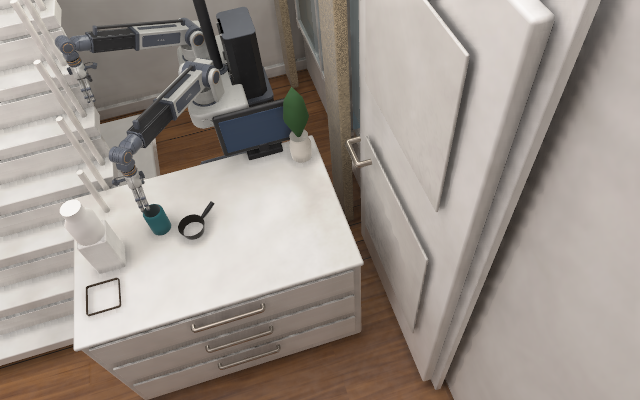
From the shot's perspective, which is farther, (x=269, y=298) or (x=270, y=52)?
(x=270, y=52)

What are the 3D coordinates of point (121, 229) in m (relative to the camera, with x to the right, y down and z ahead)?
(-0.917, 0.136, 2.324)

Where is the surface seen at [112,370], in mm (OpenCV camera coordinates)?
(-926, 761, 2244)

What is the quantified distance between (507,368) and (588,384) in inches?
19.56

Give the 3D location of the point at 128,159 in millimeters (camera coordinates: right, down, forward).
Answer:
(-724, -153, 1903)

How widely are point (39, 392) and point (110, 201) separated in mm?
1169

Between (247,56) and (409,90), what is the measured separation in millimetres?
1123

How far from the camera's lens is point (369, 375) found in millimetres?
2625

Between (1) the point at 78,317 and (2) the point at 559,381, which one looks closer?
(2) the point at 559,381

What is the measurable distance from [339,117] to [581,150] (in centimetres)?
152.9

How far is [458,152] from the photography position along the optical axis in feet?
4.401

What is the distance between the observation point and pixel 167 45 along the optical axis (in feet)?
7.946

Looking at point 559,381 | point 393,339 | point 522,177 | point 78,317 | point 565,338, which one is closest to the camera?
point 522,177

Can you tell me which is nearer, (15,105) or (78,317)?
(78,317)

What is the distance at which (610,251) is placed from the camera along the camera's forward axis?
3.393 ft

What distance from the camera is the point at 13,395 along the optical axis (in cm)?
269.8

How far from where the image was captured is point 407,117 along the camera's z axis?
1590mm

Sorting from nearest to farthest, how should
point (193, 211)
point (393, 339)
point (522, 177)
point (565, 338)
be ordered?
point (522, 177) < point (565, 338) < point (193, 211) < point (393, 339)

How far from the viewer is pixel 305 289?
2143 mm

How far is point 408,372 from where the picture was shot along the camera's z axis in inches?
103.14

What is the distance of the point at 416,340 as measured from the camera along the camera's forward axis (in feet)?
7.989

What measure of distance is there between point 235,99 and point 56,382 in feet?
5.968

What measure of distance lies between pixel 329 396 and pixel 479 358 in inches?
35.84
